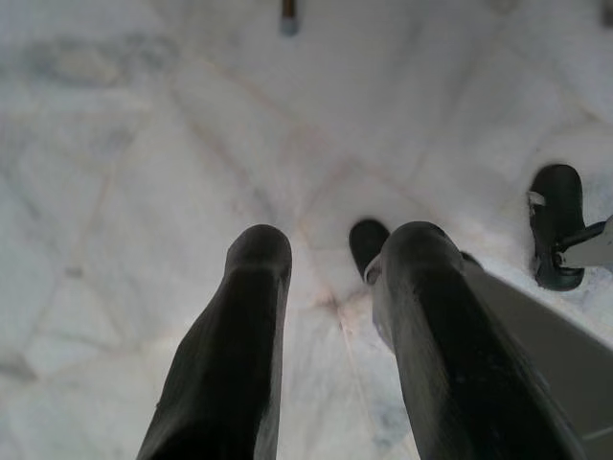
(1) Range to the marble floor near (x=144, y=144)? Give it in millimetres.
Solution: 588 mm
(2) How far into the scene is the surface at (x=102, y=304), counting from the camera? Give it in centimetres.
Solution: 63.5 cm
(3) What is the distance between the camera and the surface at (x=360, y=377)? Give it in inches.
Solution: 24.3 in
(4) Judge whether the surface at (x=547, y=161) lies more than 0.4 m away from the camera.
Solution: yes
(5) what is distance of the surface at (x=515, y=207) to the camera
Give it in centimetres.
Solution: 56.4 cm
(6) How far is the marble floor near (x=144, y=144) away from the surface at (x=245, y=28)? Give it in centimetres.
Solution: 22.7 cm
